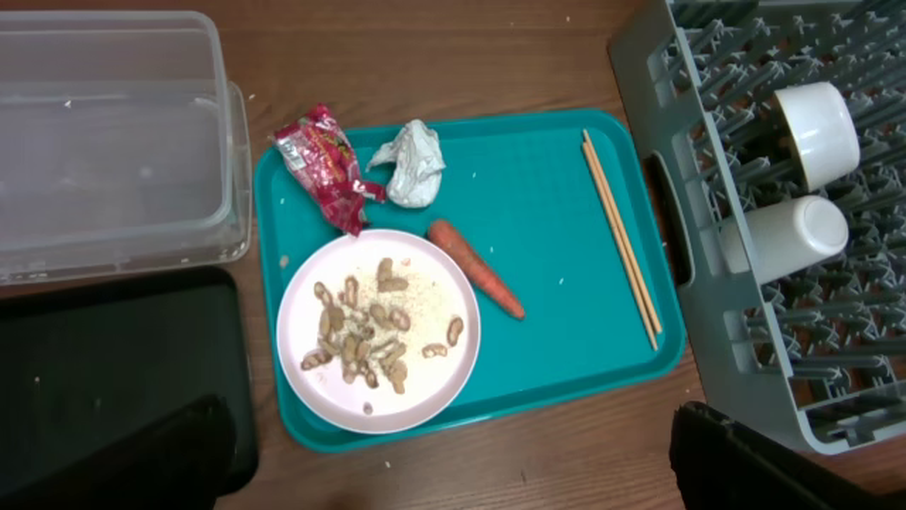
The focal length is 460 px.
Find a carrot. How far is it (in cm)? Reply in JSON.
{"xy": [445, 235], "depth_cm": 44.9}
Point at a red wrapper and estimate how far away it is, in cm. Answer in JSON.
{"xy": [313, 146], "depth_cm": 43.8}
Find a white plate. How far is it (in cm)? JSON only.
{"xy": [337, 398], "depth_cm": 42.1}
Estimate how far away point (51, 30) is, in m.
0.364
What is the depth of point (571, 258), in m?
0.496
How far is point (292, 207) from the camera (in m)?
0.453
